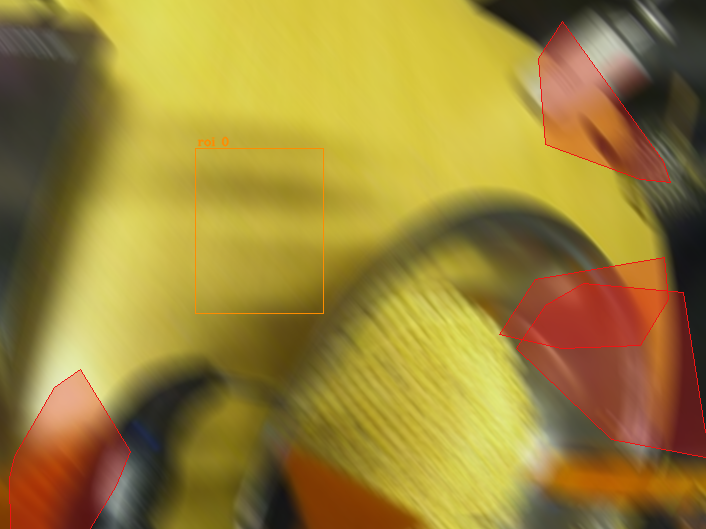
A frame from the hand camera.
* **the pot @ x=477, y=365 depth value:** 25 cm.
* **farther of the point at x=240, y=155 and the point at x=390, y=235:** The point at x=390, y=235.
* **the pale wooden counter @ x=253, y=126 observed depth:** 23 cm.
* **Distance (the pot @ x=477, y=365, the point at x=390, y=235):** 10 cm.
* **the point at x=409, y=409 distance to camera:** 22 cm.
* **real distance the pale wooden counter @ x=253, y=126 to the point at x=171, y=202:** 7 cm.
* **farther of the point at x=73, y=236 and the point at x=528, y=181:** The point at x=528, y=181.
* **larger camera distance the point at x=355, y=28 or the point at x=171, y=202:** The point at x=355, y=28.
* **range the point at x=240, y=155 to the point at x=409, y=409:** 17 cm.
